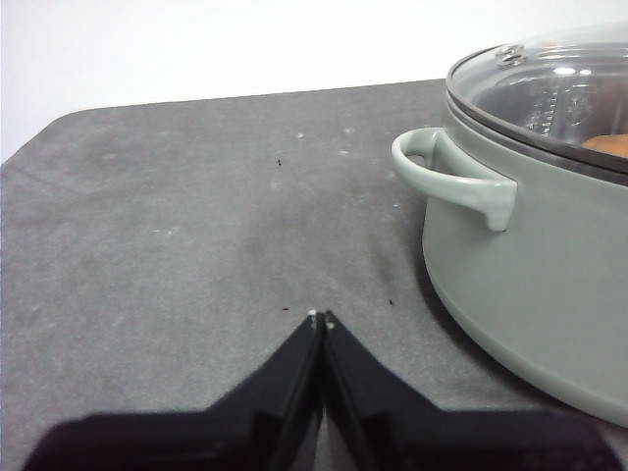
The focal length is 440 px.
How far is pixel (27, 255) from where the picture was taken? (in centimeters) About 38.5 centimeters.
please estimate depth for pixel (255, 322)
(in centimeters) About 30.3 centimeters.
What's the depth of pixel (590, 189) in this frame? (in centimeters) About 16.6 centimeters.
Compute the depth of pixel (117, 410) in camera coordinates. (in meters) About 0.252 meters.
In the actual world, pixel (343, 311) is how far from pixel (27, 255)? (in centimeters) About 28.2 centimeters.
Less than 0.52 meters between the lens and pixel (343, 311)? Yes.
